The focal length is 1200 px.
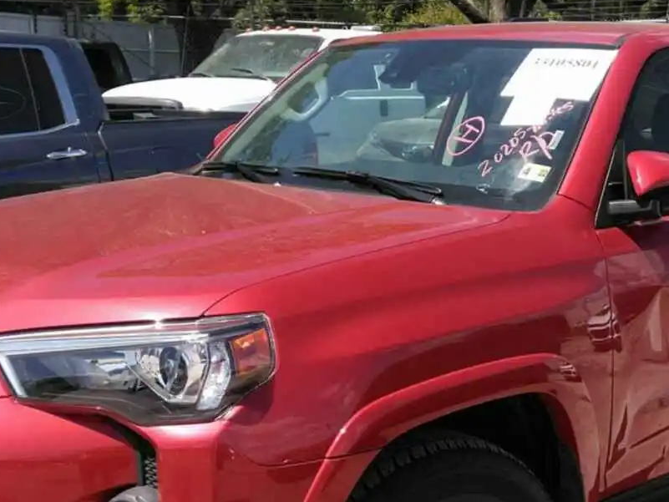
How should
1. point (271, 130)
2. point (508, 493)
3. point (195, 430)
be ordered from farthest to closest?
point (271, 130), point (508, 493), point (195, 430)

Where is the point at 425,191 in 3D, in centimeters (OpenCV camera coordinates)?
(26, -17, 348)

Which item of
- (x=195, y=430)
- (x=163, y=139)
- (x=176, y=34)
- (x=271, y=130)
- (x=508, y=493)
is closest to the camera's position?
(x=195, y=430)

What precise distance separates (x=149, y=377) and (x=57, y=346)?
8.7 inches

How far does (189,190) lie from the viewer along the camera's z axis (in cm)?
382

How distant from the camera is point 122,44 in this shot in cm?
2595

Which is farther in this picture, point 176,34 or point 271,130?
point 176,34

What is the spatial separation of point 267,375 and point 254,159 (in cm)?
166

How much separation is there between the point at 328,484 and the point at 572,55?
5.63 ft

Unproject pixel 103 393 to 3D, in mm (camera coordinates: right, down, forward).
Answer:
(-484, 305, 2615)

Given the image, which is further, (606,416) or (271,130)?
(271,130)

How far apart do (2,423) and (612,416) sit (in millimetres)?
1633

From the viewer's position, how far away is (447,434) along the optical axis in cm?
294

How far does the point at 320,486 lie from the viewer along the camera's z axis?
2.62 meters

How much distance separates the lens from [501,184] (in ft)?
11.3

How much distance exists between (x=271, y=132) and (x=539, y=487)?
5.76 feet

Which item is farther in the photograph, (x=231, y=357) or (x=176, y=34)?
(x=176, y=34)

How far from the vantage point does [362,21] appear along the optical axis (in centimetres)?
3131

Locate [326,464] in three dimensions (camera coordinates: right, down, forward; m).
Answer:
(-0.02, 0.47, 2.63)

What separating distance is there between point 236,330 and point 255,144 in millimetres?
1754

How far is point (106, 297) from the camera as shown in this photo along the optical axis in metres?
2.71

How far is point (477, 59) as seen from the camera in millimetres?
3914

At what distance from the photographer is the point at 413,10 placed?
37.6 metres
